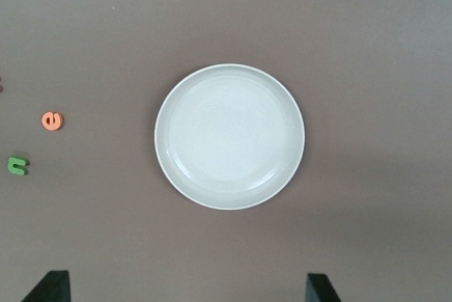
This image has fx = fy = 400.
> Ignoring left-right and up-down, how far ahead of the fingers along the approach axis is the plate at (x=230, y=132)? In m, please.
0.390 m
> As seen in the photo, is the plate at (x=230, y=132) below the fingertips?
no
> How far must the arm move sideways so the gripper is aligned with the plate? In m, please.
right 0.031 m
